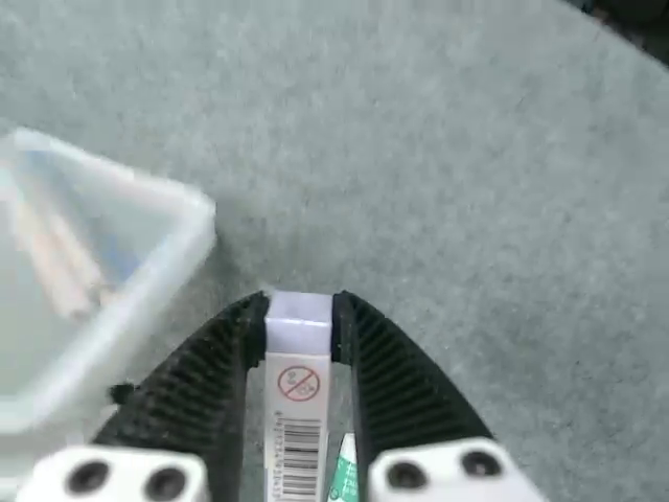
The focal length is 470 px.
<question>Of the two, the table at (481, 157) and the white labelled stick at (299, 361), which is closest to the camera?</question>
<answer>The white labelled stick.</answer>
